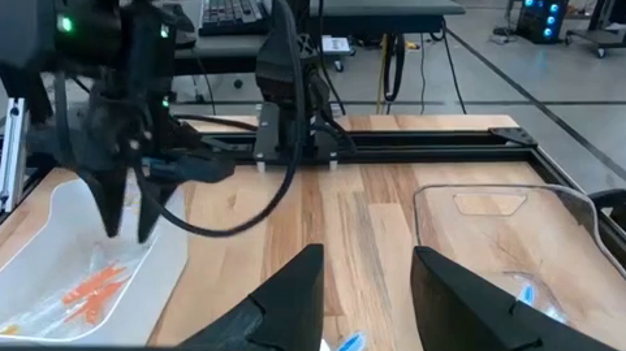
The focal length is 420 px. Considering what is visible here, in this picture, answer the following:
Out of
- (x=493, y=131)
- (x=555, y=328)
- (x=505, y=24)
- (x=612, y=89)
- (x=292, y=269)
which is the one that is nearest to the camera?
(x=555, y=328)

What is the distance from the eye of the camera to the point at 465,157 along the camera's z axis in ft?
2.137

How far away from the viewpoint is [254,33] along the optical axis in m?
1.024

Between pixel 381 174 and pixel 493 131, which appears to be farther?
pixel 493 131

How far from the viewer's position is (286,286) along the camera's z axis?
0.079 meters

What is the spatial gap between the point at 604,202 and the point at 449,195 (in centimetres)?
18.9

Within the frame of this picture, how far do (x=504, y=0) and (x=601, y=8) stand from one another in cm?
152.6

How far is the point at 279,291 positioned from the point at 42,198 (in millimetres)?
603

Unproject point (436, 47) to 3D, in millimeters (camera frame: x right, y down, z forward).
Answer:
(1228, -1268, 4196)

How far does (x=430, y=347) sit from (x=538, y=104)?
3.379m

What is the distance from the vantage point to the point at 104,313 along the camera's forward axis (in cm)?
38.9

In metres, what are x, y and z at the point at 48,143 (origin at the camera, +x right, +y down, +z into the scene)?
(-0.233, -0.028, 0.383)

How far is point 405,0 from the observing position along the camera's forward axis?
1.038 meters

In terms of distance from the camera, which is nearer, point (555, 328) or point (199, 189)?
point (555, 328)

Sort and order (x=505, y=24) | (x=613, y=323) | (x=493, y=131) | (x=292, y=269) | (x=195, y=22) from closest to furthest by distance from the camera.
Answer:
(x=292, y=269) < (x=613, y=323) < (x=493, y=131) < (x=195, y=22) < (x=505, y=24)

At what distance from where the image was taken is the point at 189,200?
0.566 m

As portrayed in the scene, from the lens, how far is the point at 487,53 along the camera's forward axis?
400.3 centimetres

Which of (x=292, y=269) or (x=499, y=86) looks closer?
(x=292, y=269)

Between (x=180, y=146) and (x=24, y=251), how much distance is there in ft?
0.645

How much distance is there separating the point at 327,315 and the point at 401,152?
32.4cm

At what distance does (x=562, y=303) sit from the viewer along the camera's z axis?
0.410 m

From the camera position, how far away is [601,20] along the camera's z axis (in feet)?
13.406

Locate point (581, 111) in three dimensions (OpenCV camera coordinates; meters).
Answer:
(1.882, -0.452, 2.903)
